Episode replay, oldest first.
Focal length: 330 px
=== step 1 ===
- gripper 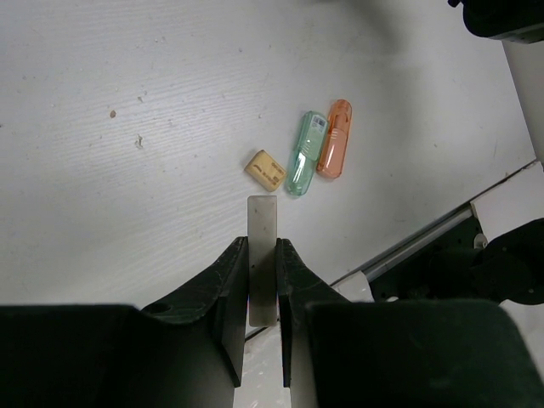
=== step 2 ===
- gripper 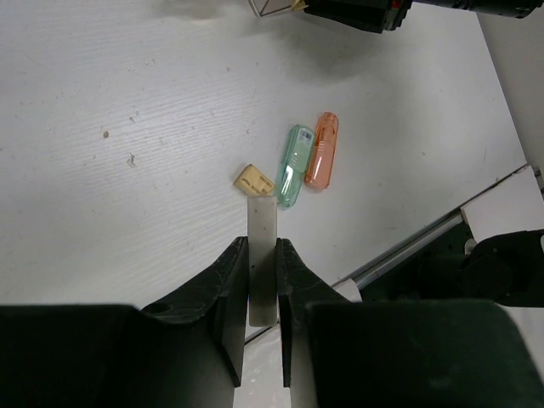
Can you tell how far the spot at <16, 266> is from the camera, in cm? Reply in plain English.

About 23.3 cm.

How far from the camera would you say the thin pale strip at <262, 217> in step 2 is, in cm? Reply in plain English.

13.7 cm or so.

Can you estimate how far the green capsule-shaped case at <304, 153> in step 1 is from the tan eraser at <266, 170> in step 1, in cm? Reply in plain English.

4.5 cm or so.

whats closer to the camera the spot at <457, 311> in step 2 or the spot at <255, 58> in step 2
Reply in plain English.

The spot at <457, 311> in step 2 is closest.

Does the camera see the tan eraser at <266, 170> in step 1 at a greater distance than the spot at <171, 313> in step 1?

Yes

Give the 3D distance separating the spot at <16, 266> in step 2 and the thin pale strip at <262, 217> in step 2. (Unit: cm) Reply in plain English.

Straight line: 20.6 cm.

